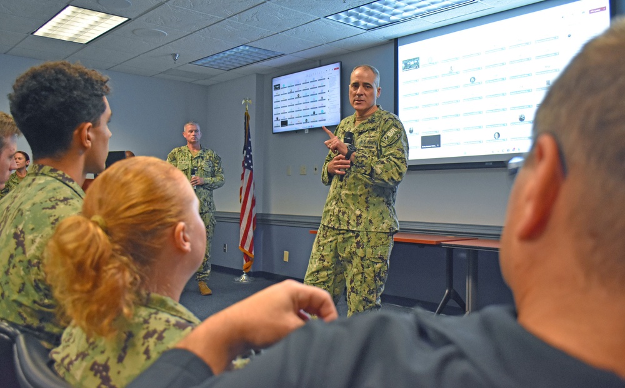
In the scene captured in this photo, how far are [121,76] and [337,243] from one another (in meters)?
4.38

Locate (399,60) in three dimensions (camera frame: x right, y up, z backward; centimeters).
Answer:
(75, 116, -427)

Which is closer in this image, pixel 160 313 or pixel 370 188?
pixel 160 313

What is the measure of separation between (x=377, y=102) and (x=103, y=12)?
243 centimetres

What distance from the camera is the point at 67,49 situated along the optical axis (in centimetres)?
491

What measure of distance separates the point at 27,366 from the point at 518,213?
2.09 feet

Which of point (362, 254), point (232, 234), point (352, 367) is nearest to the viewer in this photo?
point (352, 367)

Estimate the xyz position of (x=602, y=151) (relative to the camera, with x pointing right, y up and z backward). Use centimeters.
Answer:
(19, 3, -32)

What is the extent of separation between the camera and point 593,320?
0.33 metres

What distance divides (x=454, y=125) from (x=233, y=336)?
12.1 feet

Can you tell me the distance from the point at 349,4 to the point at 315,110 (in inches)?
62.0

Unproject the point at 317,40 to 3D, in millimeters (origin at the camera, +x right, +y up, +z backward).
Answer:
(48, 1399, -4477)

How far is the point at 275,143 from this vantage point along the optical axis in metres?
5.70

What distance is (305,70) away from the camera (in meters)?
5.17

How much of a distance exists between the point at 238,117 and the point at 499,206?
3.47 m

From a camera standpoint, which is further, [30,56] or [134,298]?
[30,56]

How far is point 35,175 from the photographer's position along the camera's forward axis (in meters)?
1.24

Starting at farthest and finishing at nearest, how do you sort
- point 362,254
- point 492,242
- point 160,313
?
point 492,242 → point 362,254 → point 160,313

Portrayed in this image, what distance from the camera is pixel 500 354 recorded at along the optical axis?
0.33 m

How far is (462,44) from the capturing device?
12.7 feet

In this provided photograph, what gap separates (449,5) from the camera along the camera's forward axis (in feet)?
11.8

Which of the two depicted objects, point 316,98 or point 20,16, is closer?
point 20,16

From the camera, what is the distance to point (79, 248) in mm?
709
